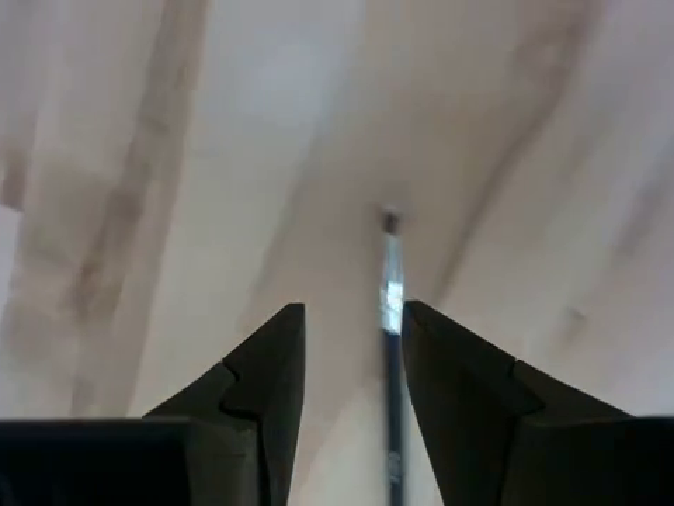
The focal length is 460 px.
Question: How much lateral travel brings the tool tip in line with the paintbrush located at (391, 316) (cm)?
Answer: right 1.2 cm

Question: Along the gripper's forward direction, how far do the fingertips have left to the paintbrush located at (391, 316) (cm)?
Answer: 3.8 cm

